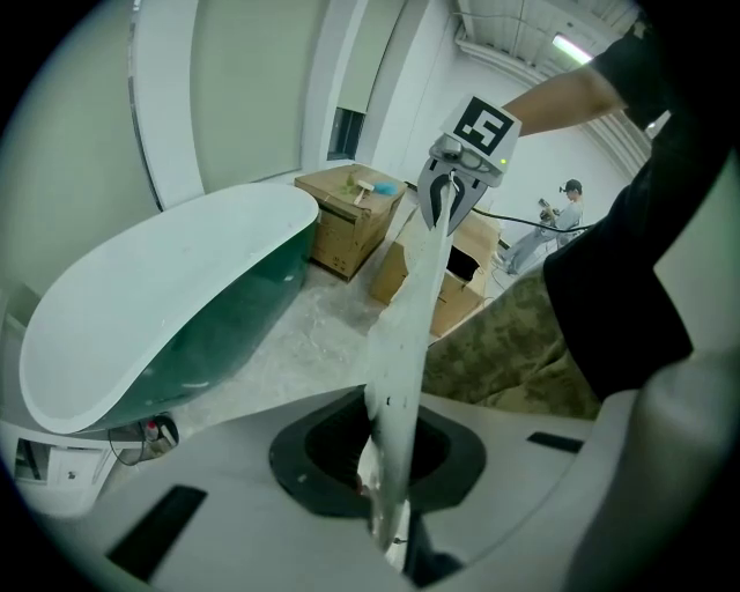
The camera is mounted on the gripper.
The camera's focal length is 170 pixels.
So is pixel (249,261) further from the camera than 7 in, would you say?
yep
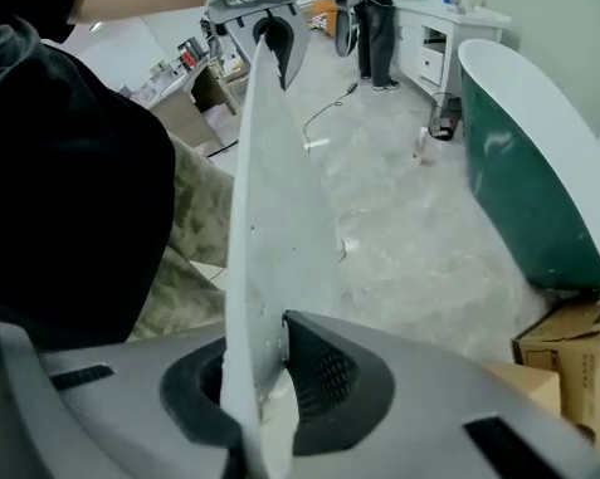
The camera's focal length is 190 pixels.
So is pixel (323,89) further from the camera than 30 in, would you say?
yep
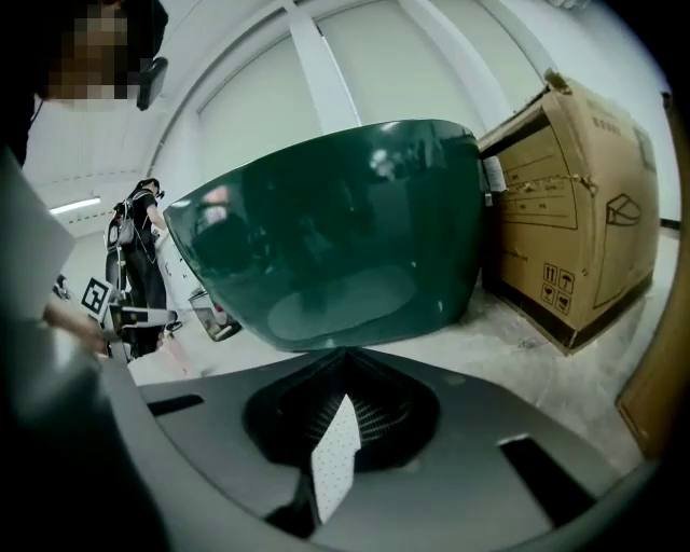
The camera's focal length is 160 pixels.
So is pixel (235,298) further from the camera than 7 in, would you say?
yep
